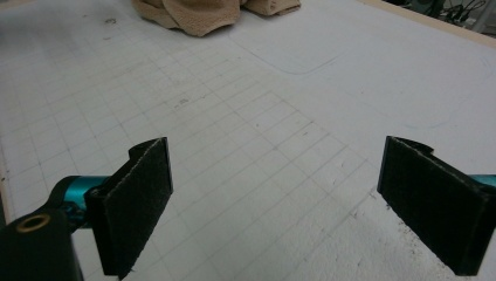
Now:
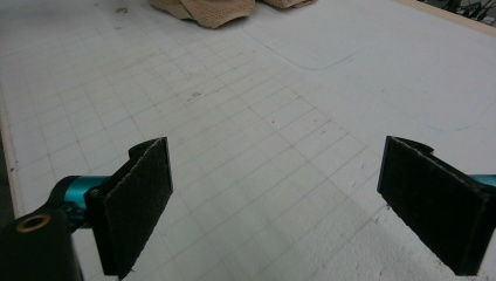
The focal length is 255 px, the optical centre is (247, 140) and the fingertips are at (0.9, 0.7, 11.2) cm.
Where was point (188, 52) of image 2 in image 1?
[176, 61]
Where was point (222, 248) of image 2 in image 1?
[209, 247]
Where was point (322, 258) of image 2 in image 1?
[303, 252]
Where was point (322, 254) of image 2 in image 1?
[304, 248]
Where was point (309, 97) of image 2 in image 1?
[292, 101]
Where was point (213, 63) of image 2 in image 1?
[200, 71]
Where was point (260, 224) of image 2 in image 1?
[245, 222]
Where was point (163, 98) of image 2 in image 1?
[151, 106]
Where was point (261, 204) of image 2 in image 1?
[246, 203]
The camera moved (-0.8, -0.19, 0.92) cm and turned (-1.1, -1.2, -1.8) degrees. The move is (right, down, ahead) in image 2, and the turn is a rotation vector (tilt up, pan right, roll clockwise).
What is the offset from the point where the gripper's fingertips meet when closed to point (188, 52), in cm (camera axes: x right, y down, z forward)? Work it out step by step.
Same point in image 1: (176, 61)
Lens distortion: small
With the camera's turn undone = (176, 61) rotated by (1.1, 1.2, 1.8) degrees = (184, 54)
Shift in x = 184 − 188 = -4 px, too small to triangulate
Estimated depth ≈ 30.0 cm
Right of the camera = (x − centre x) × depth ÷ focal length = (188 − 247) × 30.0 ÷ 255 = -6.9 cm
Down from the camera = (y − centre y) × depth ÷ focal length = (52 − 140) × 30.0 ÷ 255 = -10.4 cm
Offset = (right, down, depth) − fingertips = (-6.9, -10.4, 30.0) − (0.9, 0.7, 11.2) = (-7.8, -11.1, 18.8) cm
If I closed now, would that point be between the fingertips? no
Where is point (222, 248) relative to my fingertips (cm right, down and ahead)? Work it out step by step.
Same point in image 1: (209, 247)
Lens distortion: small
With the camera's turn undone = (209, 247) rotated by (1.1, 1.2, 1.8) degrees = (211, 240)
Shift in x = 211 − 222 = -11 px
Pixels from centre = 211 − 247 = -36 px
Depth = (focal length × move right − pixels from centre × move ahead) ÷ shift = (255 × (-0.8) − (-36) × 0.92) ÷ (-11) = (-204 − (-33.12)) ÷ (-11) = -170.88 ÷ (-11) = 15.5 cm
Right of the camera = (x − centre x) × depth ÷ focal length = (222 − 247) × 15.5 ÷ 255 = -1.5 cm
Down from the camera = (y − centre y) × depth ÷ focal length = (248 − 140) × 15.5 ÷ 255 = 6.6 cm
Offset = (right, down, depth) − fingertips = (-1.5, 6.6, 15.5) − (0.9, 0.7, 11.2) = (-2.4, 5.9, 4.3) cm
If I closed now, would that point be between the fingertips? no
